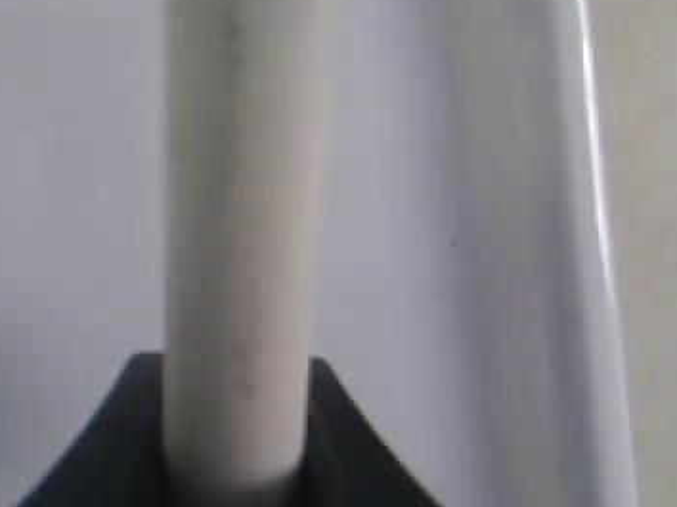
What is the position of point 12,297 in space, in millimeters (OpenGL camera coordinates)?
(-50, -7, -140)

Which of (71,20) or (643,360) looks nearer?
(71,20)

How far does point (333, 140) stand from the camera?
0.484ft

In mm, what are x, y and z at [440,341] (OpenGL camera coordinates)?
(16, -14, -157)

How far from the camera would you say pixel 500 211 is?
0.154 metres

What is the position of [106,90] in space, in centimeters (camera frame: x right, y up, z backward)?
(-3.5, 2.4, -13.8)

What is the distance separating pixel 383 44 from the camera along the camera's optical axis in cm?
14.6

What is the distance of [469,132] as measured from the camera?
0.497 ft

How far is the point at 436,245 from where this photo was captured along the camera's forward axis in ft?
0.506

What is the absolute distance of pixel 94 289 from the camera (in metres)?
0.143

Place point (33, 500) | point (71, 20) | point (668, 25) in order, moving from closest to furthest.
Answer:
point (33, 500) < point (71, 20) < point (668, 25)

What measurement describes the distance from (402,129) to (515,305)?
1.34 inches

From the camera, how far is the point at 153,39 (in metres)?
0.138

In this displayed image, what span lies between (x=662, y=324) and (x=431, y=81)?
0.187ft

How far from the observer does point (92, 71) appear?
0.137 metres

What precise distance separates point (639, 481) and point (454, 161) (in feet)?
0.209

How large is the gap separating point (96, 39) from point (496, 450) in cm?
9.3

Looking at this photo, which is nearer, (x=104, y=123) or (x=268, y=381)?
(x=268, y=381)

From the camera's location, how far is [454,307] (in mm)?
157

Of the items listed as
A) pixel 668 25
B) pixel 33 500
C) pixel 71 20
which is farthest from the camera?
pixel 668 25

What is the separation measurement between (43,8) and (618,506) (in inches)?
4.89

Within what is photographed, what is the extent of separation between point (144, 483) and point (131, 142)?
6.7cm
